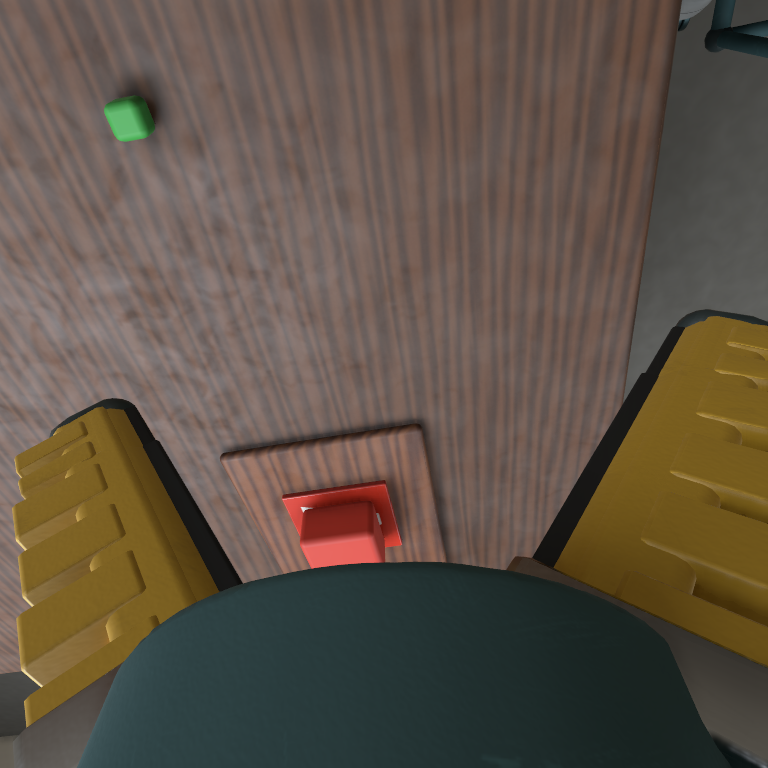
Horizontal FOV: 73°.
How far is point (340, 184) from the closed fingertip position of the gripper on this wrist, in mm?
349

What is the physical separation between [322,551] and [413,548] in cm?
16.2

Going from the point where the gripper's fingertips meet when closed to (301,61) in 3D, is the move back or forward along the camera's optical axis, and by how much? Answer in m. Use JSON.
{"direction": "forward", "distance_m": 0.249}

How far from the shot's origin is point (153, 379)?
1.771 ft

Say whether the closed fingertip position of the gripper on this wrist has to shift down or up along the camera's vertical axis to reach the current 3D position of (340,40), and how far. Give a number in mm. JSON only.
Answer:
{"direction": "up", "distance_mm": 245}

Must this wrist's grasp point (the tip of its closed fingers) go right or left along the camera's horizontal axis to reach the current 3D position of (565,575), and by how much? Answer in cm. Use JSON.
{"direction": "right", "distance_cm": 1.7}

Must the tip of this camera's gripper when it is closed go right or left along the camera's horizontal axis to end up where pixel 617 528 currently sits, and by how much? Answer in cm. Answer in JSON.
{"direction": "right", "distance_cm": 2.6}

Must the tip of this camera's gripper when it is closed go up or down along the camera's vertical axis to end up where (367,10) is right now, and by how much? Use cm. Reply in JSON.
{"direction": "up", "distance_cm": 25.9}

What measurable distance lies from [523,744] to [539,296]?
49.0cm

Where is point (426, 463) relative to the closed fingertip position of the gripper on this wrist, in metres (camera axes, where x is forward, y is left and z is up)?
(0.497, -0.047, -0.088)

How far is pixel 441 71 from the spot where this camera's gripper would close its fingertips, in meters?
0.35

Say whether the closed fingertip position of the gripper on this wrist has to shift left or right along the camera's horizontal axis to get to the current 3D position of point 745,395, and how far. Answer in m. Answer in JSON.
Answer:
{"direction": "right", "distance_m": 0.051}

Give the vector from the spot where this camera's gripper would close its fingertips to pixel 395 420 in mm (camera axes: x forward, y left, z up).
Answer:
(469, -10, -35)

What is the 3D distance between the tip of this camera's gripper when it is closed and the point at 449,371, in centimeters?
43.3

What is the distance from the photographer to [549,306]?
499mm

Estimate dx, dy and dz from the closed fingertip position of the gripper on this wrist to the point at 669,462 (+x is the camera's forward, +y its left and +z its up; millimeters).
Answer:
(-47, -36, -4)

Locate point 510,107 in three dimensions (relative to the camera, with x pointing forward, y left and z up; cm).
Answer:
(38.9, -9.5, 20.8)

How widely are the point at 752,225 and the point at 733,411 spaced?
1.49 meters

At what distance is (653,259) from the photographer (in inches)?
50.89

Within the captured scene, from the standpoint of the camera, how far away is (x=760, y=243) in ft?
4.18
